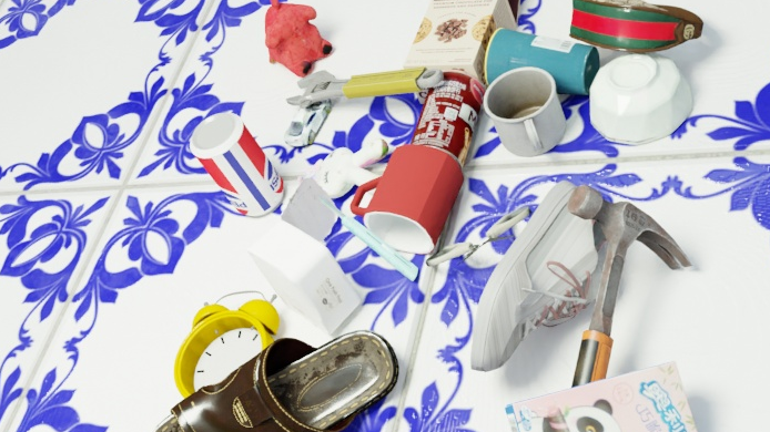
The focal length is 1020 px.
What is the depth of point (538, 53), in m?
1.179
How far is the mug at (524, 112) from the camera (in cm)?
116.8
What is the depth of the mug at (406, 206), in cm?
115.6
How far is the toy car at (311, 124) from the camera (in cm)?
134.5
